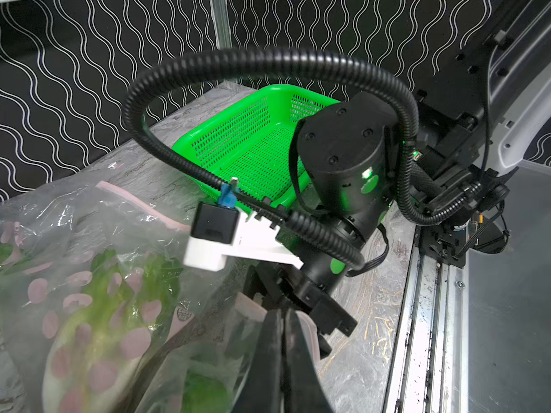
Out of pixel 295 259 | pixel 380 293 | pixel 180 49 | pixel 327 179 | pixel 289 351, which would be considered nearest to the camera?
pixel 289 351

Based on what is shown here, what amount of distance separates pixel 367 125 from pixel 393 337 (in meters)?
0.31

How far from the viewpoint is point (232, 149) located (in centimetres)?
56.8

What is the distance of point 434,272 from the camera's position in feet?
1.26

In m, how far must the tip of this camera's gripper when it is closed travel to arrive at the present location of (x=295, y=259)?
0.07

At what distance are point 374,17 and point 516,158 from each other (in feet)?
1.61

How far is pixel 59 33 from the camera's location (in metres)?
0.47

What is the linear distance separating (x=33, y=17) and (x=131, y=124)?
591 mm

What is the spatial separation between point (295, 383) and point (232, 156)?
0.54 meters

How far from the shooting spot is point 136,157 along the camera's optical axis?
22.88 inches

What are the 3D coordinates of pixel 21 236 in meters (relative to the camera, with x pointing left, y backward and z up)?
(0.331, -0.319, -0.036)

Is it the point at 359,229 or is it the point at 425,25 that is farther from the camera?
the point at 425,25

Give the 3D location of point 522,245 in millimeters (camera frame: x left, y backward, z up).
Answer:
(-456, -409, -66)

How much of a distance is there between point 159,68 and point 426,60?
0.68 meters

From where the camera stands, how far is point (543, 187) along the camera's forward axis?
491mm

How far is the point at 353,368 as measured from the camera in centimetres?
31.2

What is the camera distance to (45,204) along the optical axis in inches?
13.65

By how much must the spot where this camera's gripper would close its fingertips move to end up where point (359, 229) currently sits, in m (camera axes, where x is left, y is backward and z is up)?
(-0.062, -0.083, 0.029)

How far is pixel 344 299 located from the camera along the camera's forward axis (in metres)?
0.36

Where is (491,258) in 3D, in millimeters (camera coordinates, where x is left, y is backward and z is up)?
(-381, -395, -86)

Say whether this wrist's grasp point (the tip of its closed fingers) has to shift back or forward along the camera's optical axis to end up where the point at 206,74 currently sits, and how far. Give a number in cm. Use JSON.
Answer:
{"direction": "back", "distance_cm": 2.4}

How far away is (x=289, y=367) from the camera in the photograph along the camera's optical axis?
0.223 ft

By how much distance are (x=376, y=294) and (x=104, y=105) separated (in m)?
0.73

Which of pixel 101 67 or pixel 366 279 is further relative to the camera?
pixel 101 67

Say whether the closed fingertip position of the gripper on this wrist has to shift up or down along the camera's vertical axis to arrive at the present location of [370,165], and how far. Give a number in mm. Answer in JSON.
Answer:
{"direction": "up", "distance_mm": 70}

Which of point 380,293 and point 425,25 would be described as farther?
point 425,25

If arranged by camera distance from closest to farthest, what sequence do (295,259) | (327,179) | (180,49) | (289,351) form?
(289,351), (327,179), (295,259), (180,49)
